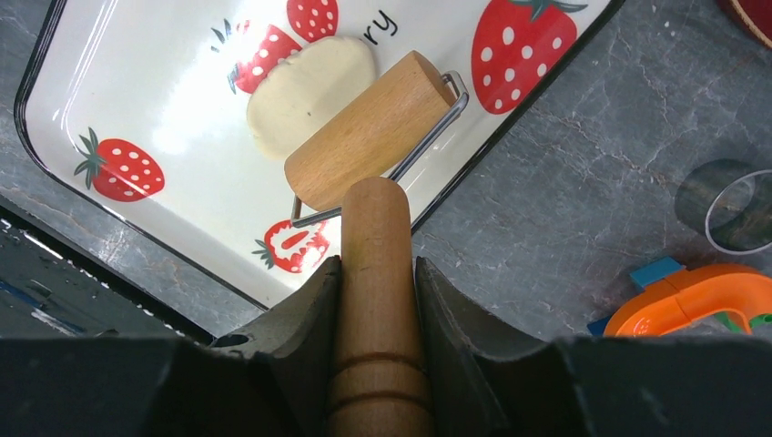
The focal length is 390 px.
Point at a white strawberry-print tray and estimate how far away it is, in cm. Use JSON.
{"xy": [148, 67], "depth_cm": 26.0}
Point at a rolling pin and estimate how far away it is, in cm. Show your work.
Position in the image: (365, 140)
Edges: (298, 197), (441, 75)
Apparent size = √((441 - 298)² + (197 - 75)²) = 188 px
True size ≈ 9.6 cm
Depth = focal length × true size / apparent size = 390 × 9.6 / 188 = 19.9 cm
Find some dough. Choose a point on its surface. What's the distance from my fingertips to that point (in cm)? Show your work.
Where the fingertips would meet: at (381, 265), depth ≈ 14.9 cm
Dough: at (314, 82), depth ≈ 25.2 cm
Forward = object depth - fingertip depth = 25.2 - 14.9 = 10.3 cm
Right of the fingertips ≈ -4.4 cm
Down from the fingertips ≈ -10.6 cm
Distance = √(forward² + right² + down²) = √(10.3² + (-4.4)² + (-10.6)²) = 15.4 cm
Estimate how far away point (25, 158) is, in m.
0.29
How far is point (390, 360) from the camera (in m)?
0.10
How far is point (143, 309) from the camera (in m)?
0.34
